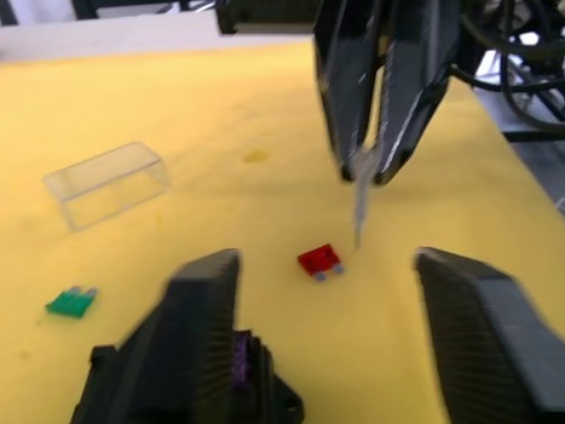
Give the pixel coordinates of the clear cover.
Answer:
[107,183]

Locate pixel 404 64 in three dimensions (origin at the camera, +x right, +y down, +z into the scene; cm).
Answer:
(2.8, -3.4, 10.9)

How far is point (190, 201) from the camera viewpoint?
30.3 cm

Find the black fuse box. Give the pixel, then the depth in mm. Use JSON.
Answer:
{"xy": [255, 420], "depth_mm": 154}

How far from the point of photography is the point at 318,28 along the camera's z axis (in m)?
0.12

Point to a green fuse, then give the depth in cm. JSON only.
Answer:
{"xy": [73, 302], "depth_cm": 23.3}

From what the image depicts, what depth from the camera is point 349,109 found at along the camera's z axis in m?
0.11

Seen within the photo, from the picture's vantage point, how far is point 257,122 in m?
0.38

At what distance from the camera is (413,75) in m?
0.11

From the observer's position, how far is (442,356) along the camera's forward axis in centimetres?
8.7

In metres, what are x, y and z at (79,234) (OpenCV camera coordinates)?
(-0.125, 0.014, 0.288)

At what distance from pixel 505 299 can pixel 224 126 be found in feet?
1.09

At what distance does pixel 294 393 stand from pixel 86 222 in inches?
7.18

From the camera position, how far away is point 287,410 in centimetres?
17.3

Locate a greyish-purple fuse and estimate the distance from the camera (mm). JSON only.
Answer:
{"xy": [242, 359], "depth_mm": 163}

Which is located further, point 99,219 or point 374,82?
point 99,219

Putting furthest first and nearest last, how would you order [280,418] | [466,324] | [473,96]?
[473,96]
[280,418]
[466,324]

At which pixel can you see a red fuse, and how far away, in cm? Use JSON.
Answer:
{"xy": [320, 259], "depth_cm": 24.0}

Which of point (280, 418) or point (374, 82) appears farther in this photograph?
point (280, 418)

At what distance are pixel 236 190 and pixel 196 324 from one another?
24.1 cm

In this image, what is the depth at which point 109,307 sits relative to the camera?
0.24m

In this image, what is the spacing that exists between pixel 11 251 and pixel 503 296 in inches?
11.35
